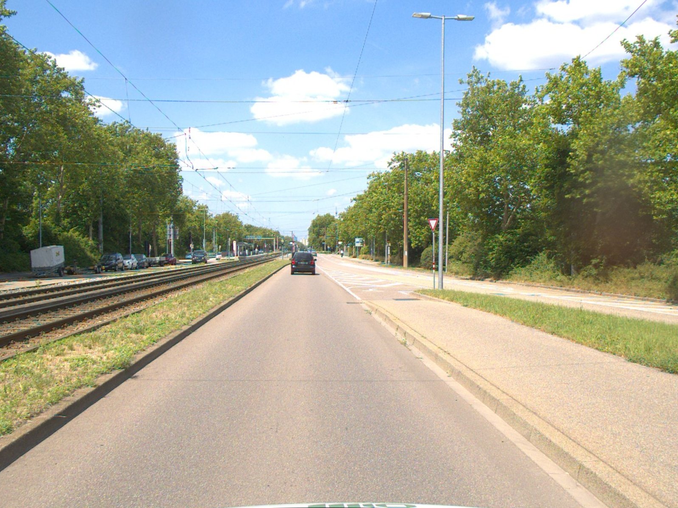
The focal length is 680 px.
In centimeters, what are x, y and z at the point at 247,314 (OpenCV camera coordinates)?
(-223, 141, 1655)

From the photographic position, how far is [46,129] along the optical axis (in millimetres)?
53585

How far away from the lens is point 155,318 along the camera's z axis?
14018 millimetres

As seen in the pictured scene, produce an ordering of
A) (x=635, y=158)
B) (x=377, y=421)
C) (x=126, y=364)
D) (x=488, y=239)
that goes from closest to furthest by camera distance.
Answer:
(x=377, y=421) → (x=126, y=364) → (x=635, y=158) → (x=488, y=239)

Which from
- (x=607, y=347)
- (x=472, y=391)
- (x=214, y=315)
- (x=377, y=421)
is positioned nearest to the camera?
(x=377, y=421)

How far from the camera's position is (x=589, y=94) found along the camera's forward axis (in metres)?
34.0

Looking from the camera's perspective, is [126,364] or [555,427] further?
[126,364]

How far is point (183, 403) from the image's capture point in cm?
684

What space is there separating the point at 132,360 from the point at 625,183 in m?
30.1

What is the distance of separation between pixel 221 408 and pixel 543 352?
4.67 m

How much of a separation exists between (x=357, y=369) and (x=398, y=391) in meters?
1.54

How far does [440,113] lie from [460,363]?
18.7 m

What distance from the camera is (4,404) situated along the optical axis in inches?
230

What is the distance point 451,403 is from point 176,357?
4.46 meters

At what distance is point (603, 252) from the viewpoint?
3559cm

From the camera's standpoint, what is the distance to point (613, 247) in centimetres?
3532

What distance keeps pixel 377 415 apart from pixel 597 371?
9.42 ft

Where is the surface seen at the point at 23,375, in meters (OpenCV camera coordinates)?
(-3.43, 1.27, 7.39)

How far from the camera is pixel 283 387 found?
7771 millimetres

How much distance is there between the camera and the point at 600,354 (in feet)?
29.2

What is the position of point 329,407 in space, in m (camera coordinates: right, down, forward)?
(-0.09, 1.50, 6.98)

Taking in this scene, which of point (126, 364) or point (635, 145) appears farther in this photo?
point (635, 145)

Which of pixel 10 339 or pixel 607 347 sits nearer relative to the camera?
pixel 607 347
